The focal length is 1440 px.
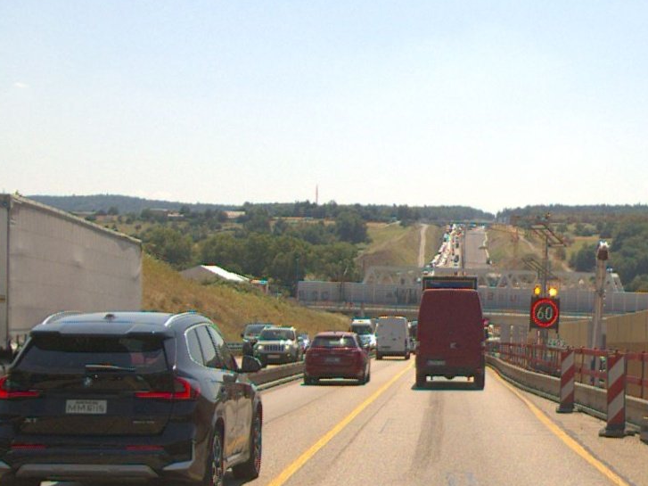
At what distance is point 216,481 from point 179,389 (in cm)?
121

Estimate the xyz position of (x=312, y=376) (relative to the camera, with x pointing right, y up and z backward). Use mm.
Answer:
(-330, -3596, -40765)

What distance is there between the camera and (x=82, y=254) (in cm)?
3610

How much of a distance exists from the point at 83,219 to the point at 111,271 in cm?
325

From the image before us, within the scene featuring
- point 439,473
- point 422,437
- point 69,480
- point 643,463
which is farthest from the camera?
point 422,437

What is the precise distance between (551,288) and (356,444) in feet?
159

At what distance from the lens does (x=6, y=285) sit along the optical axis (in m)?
30.4

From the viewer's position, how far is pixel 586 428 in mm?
22670

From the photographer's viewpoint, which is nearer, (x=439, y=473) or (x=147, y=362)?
(x=147, y=362)

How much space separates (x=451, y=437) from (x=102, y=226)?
64.4 ft

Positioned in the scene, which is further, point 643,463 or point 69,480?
point 643,463

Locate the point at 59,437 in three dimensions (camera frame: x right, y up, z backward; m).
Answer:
(-1.99, -1.40, -11.11)

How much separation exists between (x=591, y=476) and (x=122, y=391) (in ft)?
19.8

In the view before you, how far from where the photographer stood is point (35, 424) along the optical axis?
11105 millimetres

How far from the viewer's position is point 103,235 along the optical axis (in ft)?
126

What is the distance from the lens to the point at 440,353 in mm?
38903

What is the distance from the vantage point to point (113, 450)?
422 inches

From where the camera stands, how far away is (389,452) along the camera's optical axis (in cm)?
1810

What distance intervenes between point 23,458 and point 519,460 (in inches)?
307

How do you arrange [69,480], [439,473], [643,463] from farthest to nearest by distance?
[643,463] → [439,473] → [69,480]

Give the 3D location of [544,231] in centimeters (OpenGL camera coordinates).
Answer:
(1034, 55, -6715)

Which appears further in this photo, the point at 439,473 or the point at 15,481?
the point at 439,473

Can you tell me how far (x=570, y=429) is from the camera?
2234cm
